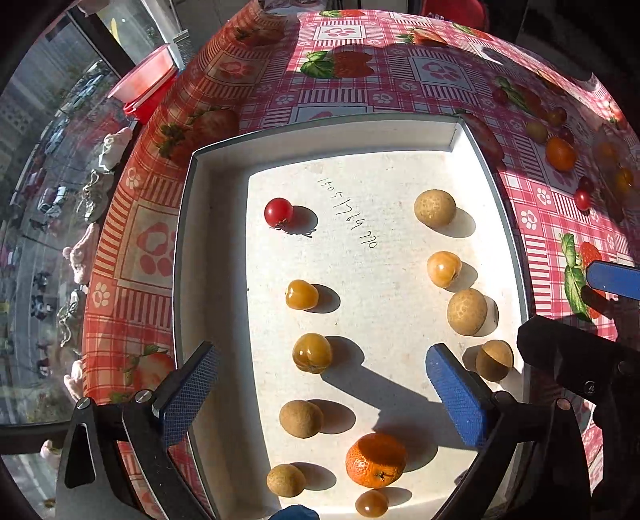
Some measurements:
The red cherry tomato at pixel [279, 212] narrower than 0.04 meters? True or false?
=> true
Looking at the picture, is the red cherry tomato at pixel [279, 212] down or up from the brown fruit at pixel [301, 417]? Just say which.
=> up
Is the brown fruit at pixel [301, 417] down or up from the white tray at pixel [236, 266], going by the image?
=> down
